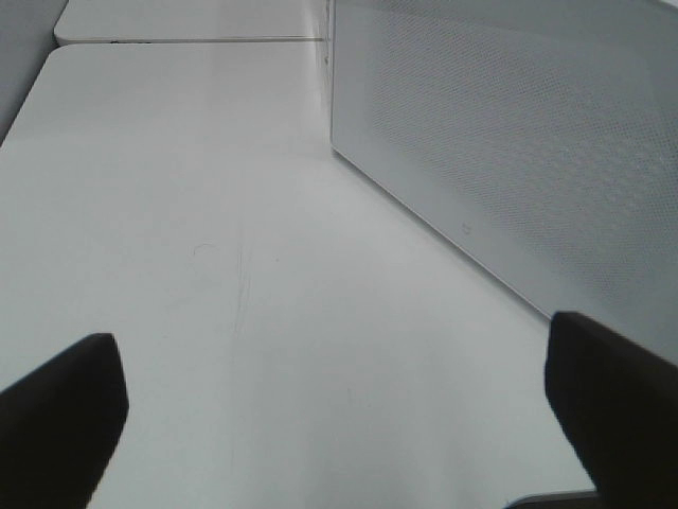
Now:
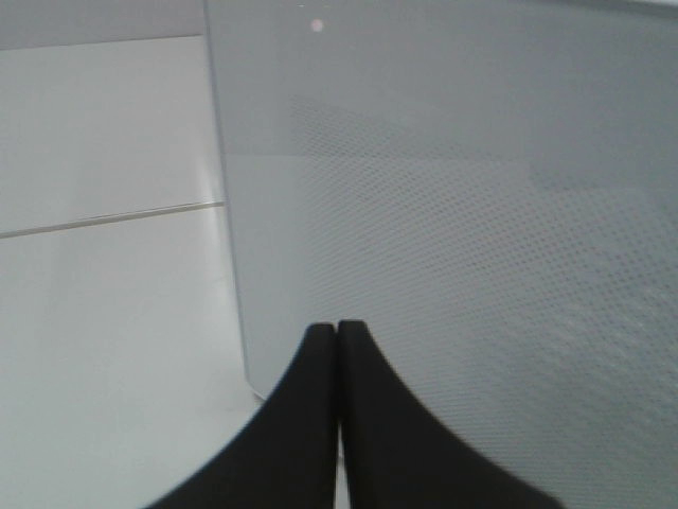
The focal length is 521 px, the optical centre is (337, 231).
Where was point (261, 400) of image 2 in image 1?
[335, 157]
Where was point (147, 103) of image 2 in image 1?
out of view
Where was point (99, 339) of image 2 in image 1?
[239, 113]
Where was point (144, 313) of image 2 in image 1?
[266, 102]
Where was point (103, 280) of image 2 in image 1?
[239, 80]
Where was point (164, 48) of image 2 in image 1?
out of view
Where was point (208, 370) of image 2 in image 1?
[305, 138]
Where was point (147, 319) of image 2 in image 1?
[268, 106]
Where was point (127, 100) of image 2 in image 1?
out of view
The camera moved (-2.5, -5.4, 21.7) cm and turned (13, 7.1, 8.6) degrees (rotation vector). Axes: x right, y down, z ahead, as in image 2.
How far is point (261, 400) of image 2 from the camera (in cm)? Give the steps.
Match in image 1: (335, 157)
Lens distortion: small
Corrected for the turn = (335, 157) rotated by (-13, -7.1, -8.6) degrees = (268, 281)
Parallax in y = 281 - 400 = -119 px
Pixels from centre = 281 - 231 = 50 px
Depth = (focal length × move down - pixels from centre × move ahead) / parallax = (521 × (-5.4) - 50 × 21.7) / (-119) = (-2813.4 - 1085) / (-119) = -3898.4 / (-119) = 32.8 cm
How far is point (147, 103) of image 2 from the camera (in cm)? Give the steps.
Match in image 1: out of view, so can't triangulate
Depth ≈ 60.7 cm
